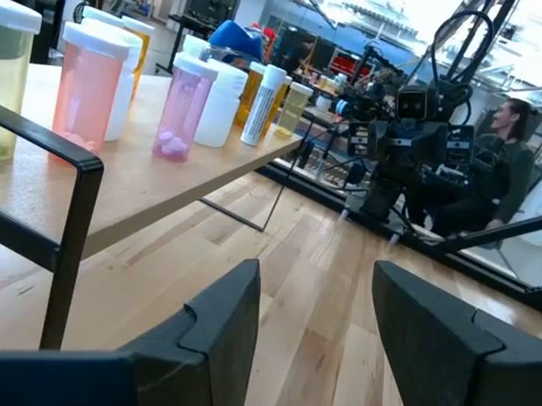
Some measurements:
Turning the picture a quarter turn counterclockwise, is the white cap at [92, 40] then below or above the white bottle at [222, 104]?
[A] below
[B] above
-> A
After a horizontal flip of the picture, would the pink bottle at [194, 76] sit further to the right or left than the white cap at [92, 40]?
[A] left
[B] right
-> A
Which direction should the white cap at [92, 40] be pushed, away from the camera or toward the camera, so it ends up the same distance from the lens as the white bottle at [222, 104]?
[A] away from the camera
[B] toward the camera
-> A
